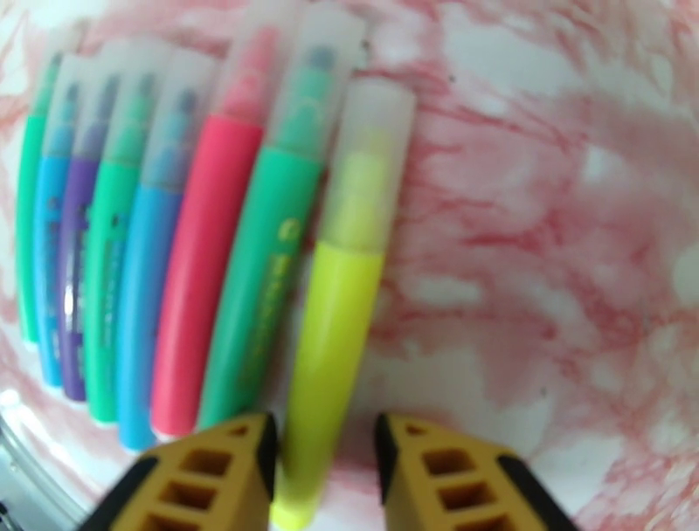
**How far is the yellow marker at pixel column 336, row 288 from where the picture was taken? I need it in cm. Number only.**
7.5

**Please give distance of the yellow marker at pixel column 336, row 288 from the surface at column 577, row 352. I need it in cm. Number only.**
6.9

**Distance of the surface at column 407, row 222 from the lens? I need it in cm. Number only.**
8.3

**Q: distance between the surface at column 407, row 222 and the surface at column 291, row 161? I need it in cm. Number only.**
3.0

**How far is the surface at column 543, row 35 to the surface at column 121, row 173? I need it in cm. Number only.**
11.8

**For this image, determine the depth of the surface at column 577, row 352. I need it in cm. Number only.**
7.7

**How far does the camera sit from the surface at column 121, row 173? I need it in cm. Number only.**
8.5

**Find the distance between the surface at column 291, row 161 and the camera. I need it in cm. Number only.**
7.6

